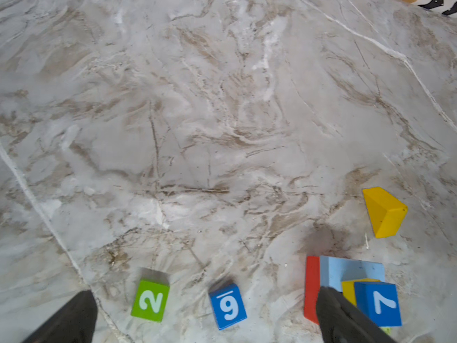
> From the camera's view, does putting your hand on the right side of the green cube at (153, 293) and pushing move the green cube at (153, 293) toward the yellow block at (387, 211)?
no
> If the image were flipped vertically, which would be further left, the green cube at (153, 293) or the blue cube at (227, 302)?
the green cube
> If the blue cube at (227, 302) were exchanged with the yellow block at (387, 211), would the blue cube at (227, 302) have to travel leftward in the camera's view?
no
